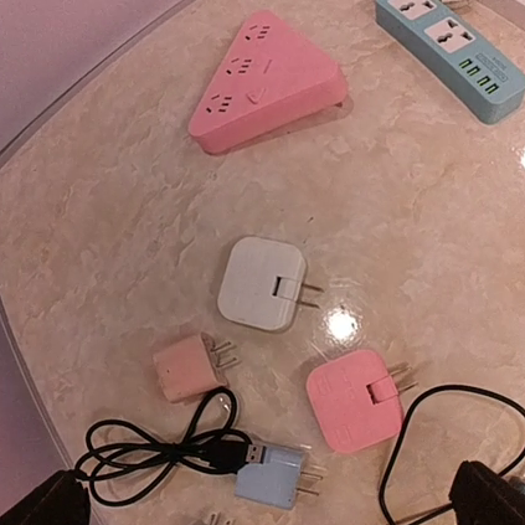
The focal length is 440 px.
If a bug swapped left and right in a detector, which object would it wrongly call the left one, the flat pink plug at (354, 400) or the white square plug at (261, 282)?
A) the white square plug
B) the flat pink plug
B)
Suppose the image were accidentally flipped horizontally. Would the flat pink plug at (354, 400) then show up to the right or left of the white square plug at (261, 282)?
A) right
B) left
B)
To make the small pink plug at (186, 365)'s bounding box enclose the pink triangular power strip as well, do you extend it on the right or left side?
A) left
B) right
B)
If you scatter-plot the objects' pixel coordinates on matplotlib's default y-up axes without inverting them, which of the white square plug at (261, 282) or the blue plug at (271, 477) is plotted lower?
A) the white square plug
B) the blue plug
A)
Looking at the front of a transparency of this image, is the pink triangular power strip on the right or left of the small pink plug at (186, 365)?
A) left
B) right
B)
